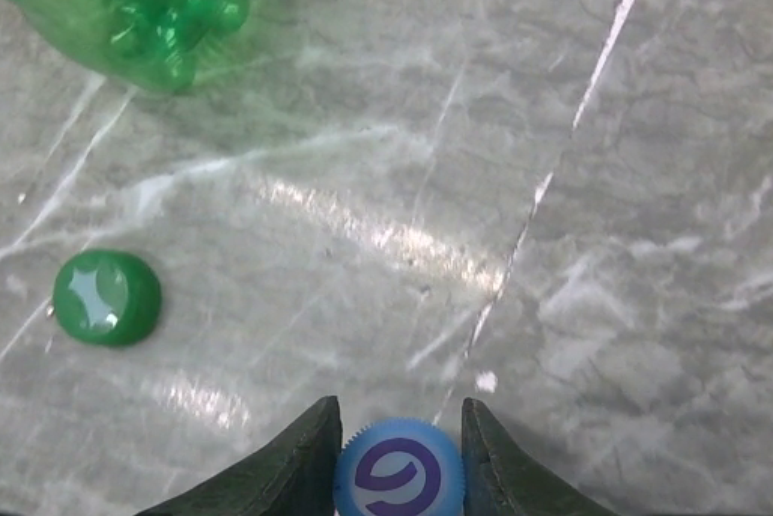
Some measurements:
Query: To shift the view from the green cap at 106,298 toward the blue cap at 400,480, should the camera pan left or right?
Result: Right
Query: Panning which way, left or right, would be sensible if you want the green bottle at 160,36 centred in the shot?
Result: Left
Query: Moving from the green cap at 106,298 to the blue cap at 400,480, does the horizontal pixel coordinate increase?
Result: Yes
